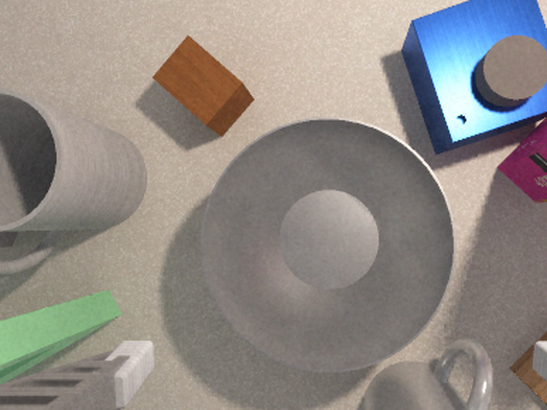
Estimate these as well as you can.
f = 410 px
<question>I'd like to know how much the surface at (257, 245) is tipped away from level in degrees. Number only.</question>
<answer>46</answer>
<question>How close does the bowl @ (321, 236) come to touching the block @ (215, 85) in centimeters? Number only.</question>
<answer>4.3</answer>
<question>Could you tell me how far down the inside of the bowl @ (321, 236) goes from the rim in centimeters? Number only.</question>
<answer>6.5</answer>
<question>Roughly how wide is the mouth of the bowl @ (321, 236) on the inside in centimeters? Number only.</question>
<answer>14.7</answer>
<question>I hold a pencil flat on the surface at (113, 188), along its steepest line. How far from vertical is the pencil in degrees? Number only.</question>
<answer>0</answer>
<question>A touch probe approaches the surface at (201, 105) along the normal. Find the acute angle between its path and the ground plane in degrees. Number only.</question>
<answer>90</answer>
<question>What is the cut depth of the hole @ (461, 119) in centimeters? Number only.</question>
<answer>0.5</answer>
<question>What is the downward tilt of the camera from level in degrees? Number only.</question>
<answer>80</answer>
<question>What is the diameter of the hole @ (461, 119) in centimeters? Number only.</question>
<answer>0.7</answer>
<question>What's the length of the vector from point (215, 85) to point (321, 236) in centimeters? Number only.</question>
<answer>13.0</answer>
